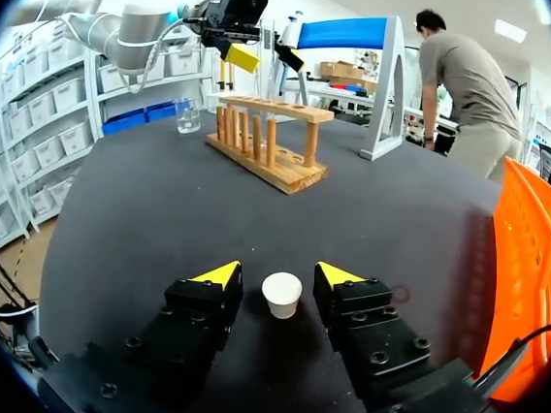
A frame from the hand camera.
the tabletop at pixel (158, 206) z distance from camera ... 7.9 in
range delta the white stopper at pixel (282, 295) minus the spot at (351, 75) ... -112.5 in
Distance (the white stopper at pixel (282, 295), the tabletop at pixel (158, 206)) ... 6.8 in
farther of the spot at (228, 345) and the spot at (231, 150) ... the spot at (231, 150)
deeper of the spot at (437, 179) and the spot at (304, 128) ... the spot at (304, 128)
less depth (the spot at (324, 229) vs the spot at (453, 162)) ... the spot at (324, 229)
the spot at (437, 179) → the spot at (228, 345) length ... 13.8 in
